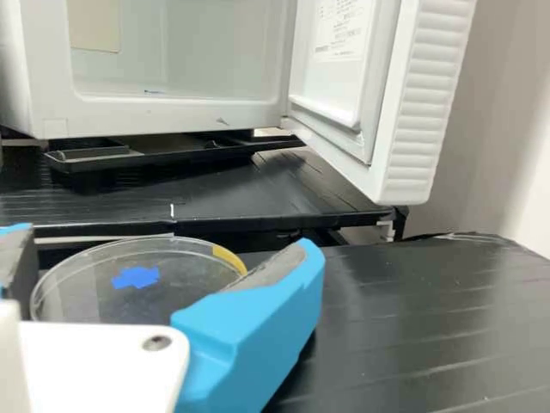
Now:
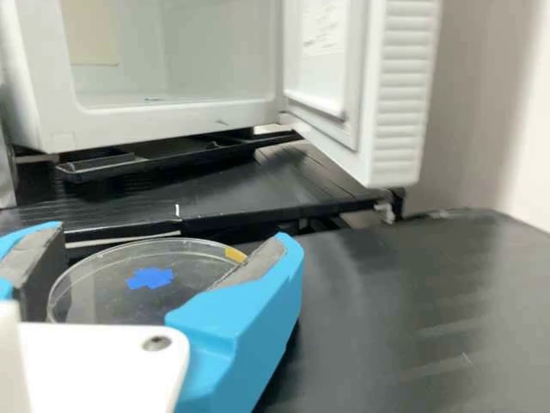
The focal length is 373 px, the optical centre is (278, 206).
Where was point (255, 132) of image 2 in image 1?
[255, 134]
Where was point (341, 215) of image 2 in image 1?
[340, 229]
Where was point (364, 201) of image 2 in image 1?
[368, 216]
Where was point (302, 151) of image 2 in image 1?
[302, 158]
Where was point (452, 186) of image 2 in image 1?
[456, 208]
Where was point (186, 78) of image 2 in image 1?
[187, 73]
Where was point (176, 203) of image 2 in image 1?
[171, 203]
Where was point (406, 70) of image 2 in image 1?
[429, 86]
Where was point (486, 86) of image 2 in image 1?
[501, 109]
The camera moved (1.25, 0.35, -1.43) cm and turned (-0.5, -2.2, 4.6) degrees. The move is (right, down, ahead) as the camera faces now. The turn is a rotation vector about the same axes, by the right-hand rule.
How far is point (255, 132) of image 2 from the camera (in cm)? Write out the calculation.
In image 1: (255, 134)
Lens distortion: small
Corrected for the turn = (255, 134) rotated by (0.5, 2.2, -4.6) degrees = (263, 132)
Parallax in x = 263 - 255 = 8 px, too small to triangulate
Depth by eye ≈ 57.8 cm
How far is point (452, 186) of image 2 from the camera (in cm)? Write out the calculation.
In image 1: (456, 208)
Lens distortion: small
Corrected for the turn = (456, 208) rotated by (0.5, 2.2, -4.6) degrees = (473, 190)
Parallax in x = 473 - 452 = 21 px
Pixels from centre = 473 - 278 = 195 px
Depth = (focal length × move right - pixels from centre × move ahead) / parallax = (373 × 1.25 - 195 × (-1.43)) / 21 = (466.25 - (-278.85)) / 21 = 745.1 / 21 = 35.5 cm
